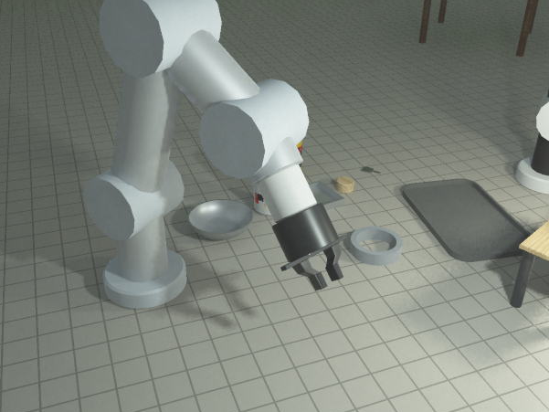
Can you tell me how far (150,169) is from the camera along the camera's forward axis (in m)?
0.879

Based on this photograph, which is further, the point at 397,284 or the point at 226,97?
the point at 397,284

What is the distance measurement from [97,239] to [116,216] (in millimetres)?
280

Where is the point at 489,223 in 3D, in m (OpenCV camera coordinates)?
(0.444, 0.036, 1.219)

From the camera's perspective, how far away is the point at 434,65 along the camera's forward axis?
7.040ft

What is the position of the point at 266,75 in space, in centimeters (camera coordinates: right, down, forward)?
(-2.8, -44.3, 202.4)

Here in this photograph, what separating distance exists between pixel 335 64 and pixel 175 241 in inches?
47.58

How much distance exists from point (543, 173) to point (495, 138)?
0.280 metres

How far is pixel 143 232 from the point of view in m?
0.949

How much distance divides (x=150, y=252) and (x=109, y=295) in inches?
4.31

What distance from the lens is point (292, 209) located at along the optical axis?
78.6cm

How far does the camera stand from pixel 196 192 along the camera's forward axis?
132.8 cm

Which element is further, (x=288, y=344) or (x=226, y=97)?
(x=288, y=344)

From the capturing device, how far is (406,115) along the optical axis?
1728 millimetres

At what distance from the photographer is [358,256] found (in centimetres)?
110.7

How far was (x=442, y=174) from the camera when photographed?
1.409 m

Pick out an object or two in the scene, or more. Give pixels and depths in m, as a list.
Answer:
- cylinder (344, 184): 1.319 m
- bowl (220, 218): 1.223 m
